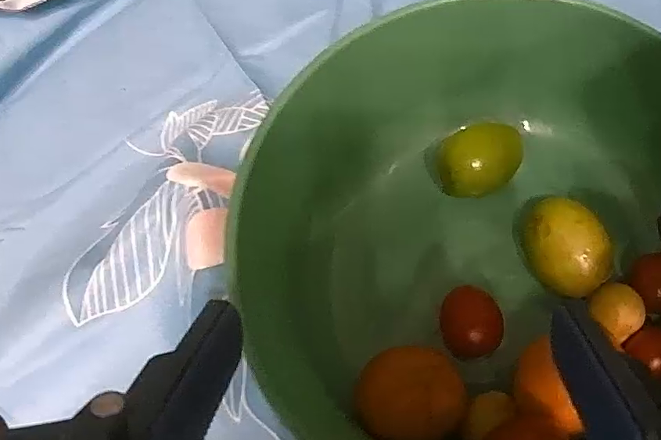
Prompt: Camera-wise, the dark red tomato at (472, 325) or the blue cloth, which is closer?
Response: the dark red tomato

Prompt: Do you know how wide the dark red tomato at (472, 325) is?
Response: approximately 2.6 centimeters

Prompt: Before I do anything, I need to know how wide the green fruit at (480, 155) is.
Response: approximately 4.1 centimeters

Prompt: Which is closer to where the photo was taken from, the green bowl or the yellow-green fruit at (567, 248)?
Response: the yellow-green fruit

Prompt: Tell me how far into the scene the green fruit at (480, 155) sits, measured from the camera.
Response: approximately 21.6 centimeters

